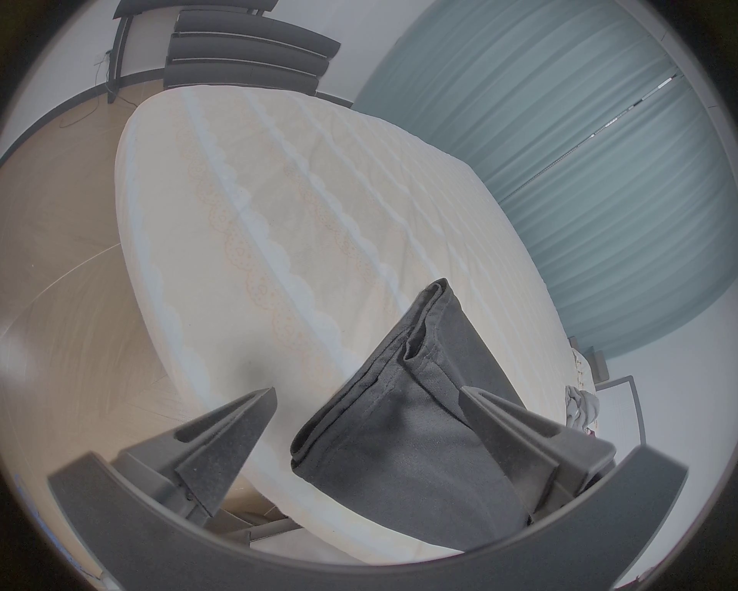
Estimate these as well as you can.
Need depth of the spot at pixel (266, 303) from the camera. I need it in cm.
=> 11.0 centimeters.
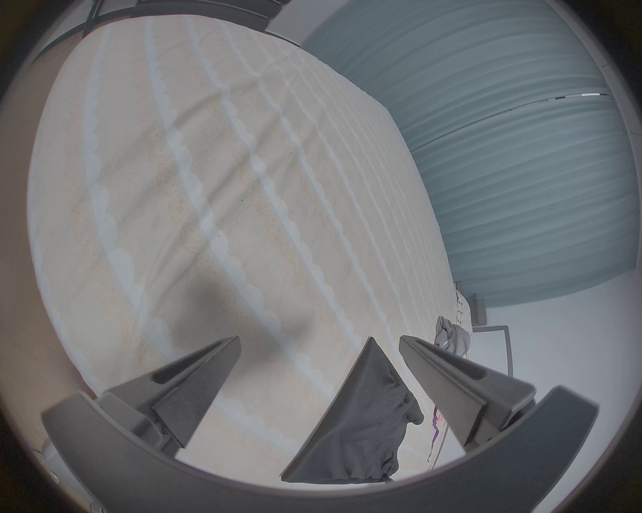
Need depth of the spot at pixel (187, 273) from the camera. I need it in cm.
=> 11.1 centimeters.
